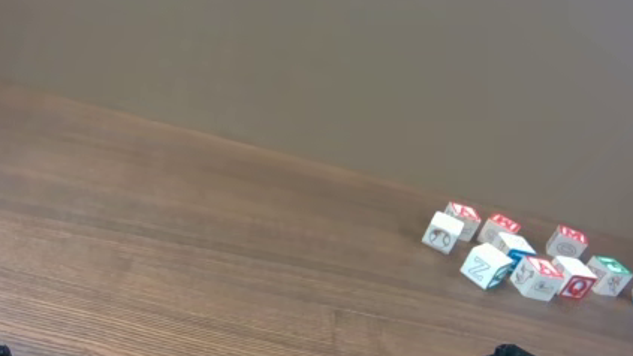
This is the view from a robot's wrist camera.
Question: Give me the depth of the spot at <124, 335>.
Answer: 11.7 in

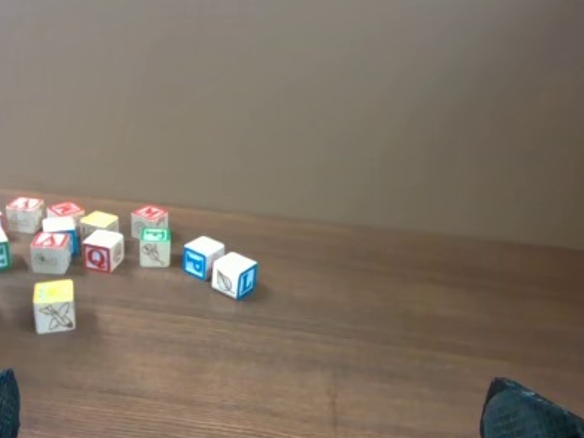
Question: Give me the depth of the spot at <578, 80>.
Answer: 23.2 in

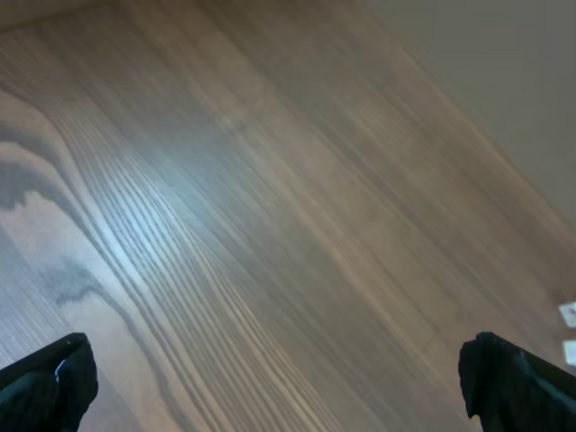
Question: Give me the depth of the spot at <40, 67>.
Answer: 18.7 in

